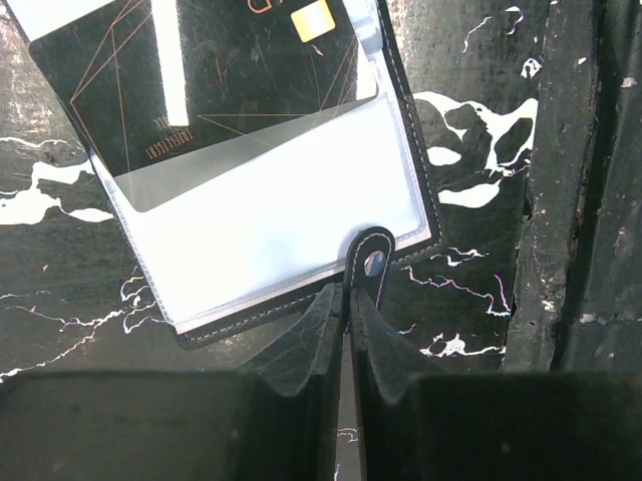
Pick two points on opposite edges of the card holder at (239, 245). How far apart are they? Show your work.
Real span ≈ 10.2 cm
Opposite edges: (125, 231), (413, 103)
Span in the image = √((413 − 125)² + (231 − 103)²) = 315 px
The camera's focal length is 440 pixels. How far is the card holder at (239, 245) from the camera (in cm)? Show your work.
Distance = focal length × real span ÷ span in the image = 440 × 10.2 ÷ 315 = 14.2 cm
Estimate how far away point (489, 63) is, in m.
0.15
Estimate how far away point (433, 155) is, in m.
0.15
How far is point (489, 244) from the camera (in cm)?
16.7
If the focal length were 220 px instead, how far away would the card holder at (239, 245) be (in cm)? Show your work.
Distance = focal length × real span ÷ span in the image = 220 × 10.2 ÷ 315 = 7.1 cm
